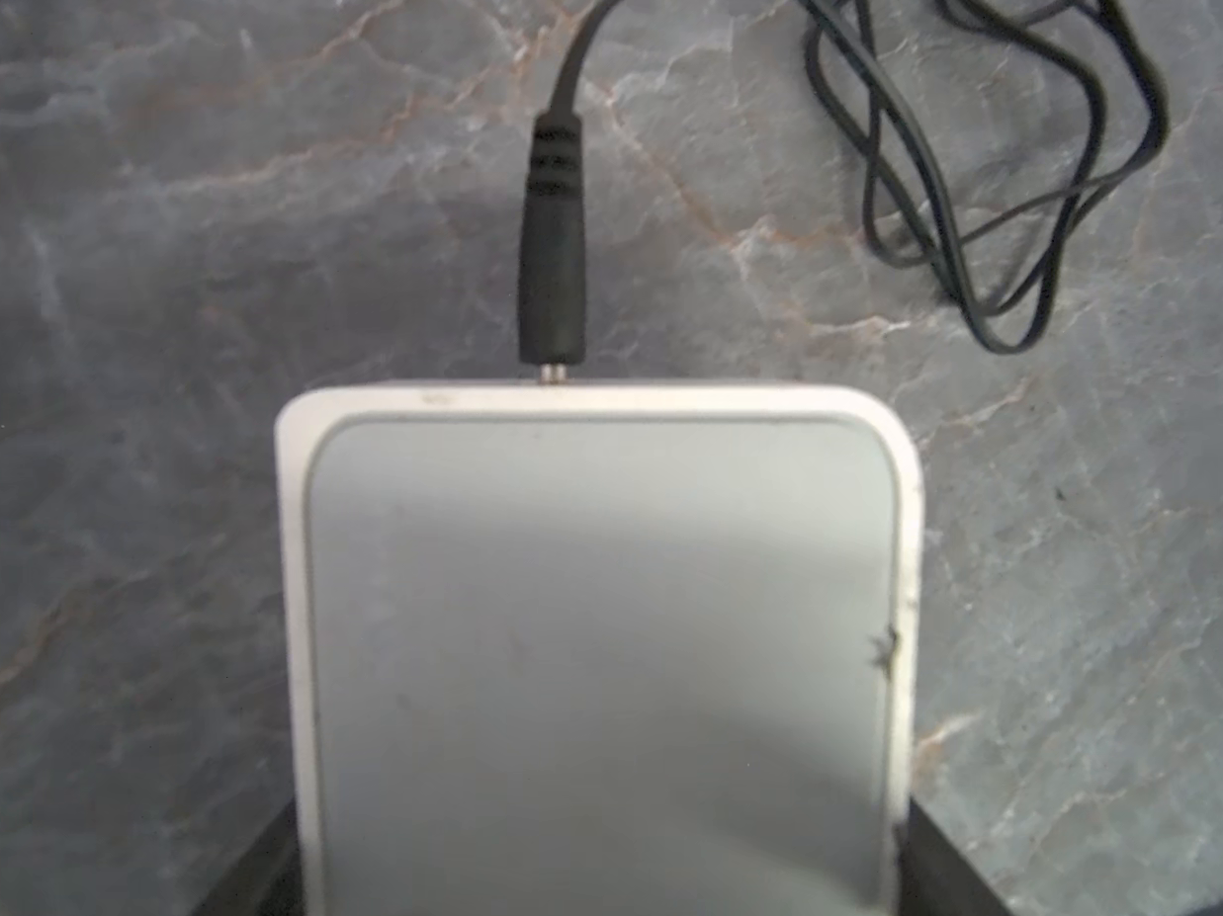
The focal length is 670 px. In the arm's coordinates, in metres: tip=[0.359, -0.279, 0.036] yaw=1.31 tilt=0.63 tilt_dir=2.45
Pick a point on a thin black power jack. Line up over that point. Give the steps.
Thin black power jack: pixel (553, 267)
Spot straight below the gripper: (539, 769)
Gap right in the image ≈ -0.008 m, ignoring height (the point only appears right of the landing spot because of the viewpoint)
Gap up in the image ≈ 0.068 m
Image right, in the arm's axes = (cos(yaw), sin(yaw)) = (cos(1.31), sin(1.31)) = (0.258, 0.966)
Image up, in the arm's axes = (-sin(yaw), cos(yaw)) = (-0.966, 0.258)
Move = gap right × image right + gap up × image up = -0.008 × (0.258, 0.966) + 0.068 × (-0.966, 0.258) = (-0.068, 0.010) m
Goal = tip + move = (0.359, -0.279) + (-0.068, 0.010) = (0.291, -0.269) m
Length of the move = √((-0.068)² + 0.010²) = 0.069 m
Lined up already (within 0.02 m)? 0.069 ≥ 0.02, so no
